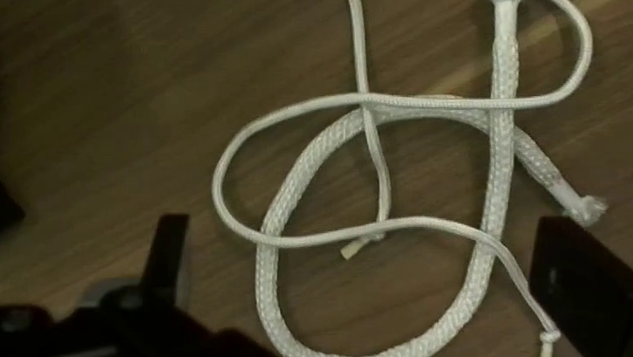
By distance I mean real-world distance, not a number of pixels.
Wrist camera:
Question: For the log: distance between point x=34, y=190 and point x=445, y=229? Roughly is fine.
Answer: The vector from point x=34, y=190 to point x=445, y=229 has a length of 25 cm.

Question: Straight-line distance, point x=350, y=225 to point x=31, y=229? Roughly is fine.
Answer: The estimated distance from point x=31, y=229 to point x=350, y=225 is 20 cm.

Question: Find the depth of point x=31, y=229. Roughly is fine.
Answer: The scene depth at point x=31, y=229 is 38 cm.

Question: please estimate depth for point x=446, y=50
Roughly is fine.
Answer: In this image, the depth of point x=446, y=50 is roughly 40 cm.

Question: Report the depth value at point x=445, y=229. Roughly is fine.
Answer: The estimated depth of point x=445, y=229 from the camera is 41 cm.

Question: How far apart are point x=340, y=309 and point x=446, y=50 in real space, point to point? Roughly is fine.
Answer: The segment joining point x=340, y=309 and point x=446, y=50 has a length of 18 cm.

